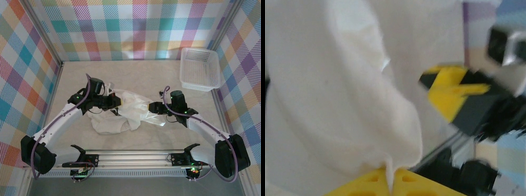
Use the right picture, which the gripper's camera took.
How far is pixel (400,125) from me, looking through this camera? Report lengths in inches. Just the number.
3.4
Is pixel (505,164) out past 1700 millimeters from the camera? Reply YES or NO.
NO
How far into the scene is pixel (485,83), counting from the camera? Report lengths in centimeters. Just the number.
25.6
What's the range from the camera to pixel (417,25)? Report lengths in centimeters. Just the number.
46.0
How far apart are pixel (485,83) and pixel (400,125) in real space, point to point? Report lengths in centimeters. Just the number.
20.2
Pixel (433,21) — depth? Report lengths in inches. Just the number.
20.0
